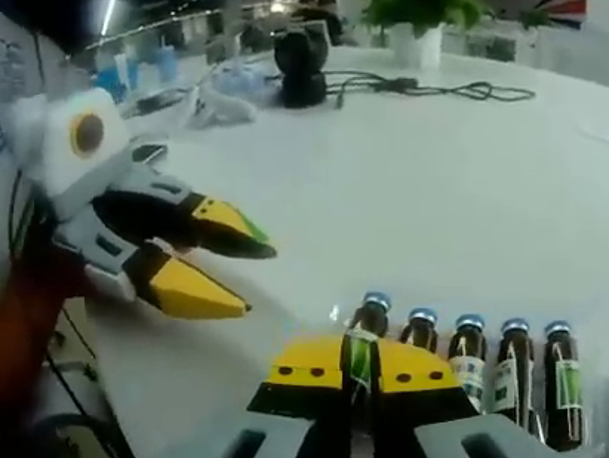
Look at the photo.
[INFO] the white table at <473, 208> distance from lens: 0.229m.
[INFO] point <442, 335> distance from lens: 0.150m.
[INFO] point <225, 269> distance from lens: 0.222m.
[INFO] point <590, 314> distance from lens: 0.124m.
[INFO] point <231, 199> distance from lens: 0.298m.
